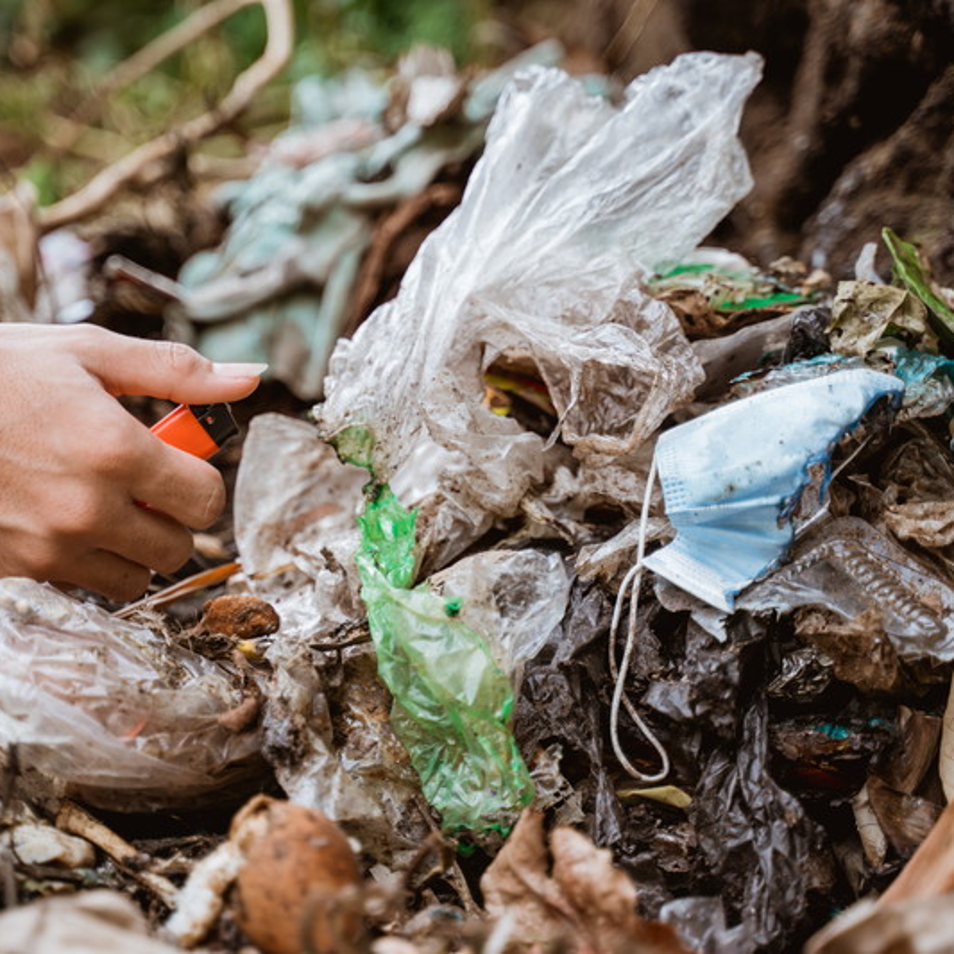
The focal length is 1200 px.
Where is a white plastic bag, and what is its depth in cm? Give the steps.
Pixel: (546, 287)
Endpoints: (400, 494), (715, 54)
Size in pixels = sqrt((715 - 400)^2 + (494 - 54)^2) = 541 px
True size: about 26.4 cm
Distance = focal length * true size / size in pixels = 1200 * 26.4 / 541 = 58.6 cm
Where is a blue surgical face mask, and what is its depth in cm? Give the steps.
Pixel: (750, 478)
Endpoints: (664, 577), (849, 369)
Size in pixels = sqrt((849 - 664)^2 + (577 - 369)^2) = 278 px
True size: about 11.5 cm
Distance = focal length * true size / size in pixels = 1200 * 11.5 / 278 = 49.6 cm
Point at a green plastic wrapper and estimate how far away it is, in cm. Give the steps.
Pixel: (439, 681)
Endpoints: (367, 491), (500, 831)
Size in pixels = sqrt((500 - 367)^2 + (831 - 491)^2) = 365 px
True size: about 15.2 cm
Distance = focal length * true size / size in pixels = 1200 * 15.2 / 365 = 50.0 cm
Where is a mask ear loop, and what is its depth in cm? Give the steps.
Pixel: (629, 652)
Endpoints: (632, 774), (654, 462)
Size in pixels = sqrt((654 - 632)^2 + (774 - 462)^2) = 313 px
True size: about 13.2 cm
Distance = focal length * true size / size in pixels = 1200 * 13.2 / 313 = 50.6 cm
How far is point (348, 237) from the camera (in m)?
0.812
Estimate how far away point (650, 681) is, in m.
0.502
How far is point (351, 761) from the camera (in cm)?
50.5
